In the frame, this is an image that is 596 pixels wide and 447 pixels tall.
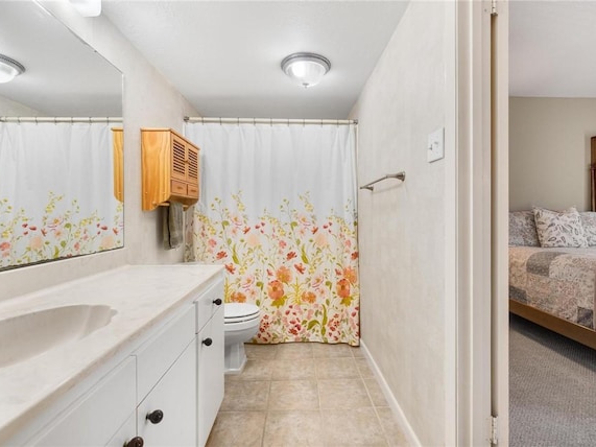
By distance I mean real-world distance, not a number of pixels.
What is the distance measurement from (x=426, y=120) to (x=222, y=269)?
48.8 inches

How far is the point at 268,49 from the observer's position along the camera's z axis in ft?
6.28

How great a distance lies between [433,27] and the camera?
1228mm

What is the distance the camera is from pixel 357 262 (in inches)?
103

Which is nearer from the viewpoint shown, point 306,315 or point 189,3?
point 189,3

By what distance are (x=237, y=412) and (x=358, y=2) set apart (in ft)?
7.42

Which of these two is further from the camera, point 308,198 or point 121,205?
point 308,198

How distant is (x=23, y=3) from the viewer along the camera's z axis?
3.69 ft

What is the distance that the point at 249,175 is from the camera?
2614 mm

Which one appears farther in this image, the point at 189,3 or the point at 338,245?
the point at 338,245

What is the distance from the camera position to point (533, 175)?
339 cm

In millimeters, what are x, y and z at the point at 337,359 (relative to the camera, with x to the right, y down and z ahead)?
(302, 1042, 2343)

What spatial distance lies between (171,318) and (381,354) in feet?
4.76

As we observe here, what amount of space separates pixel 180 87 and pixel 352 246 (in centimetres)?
191

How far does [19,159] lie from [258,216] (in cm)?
167

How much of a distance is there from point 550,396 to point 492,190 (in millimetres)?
1475

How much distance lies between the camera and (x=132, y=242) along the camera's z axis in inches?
70.0

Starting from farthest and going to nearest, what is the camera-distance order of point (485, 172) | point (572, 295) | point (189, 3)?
1. point (572, 295)
2. point (189, 3)
3. point (485, 172)

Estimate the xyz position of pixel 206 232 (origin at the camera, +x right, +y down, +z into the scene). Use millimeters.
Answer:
(-777, 74, 2580)

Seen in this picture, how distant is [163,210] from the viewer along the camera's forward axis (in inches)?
84.6

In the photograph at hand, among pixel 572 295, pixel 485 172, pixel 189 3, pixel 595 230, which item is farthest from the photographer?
pixel 595 230

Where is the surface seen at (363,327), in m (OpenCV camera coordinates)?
(0.53, 0.84, 2.48)

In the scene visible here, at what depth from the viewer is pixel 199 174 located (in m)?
2.49
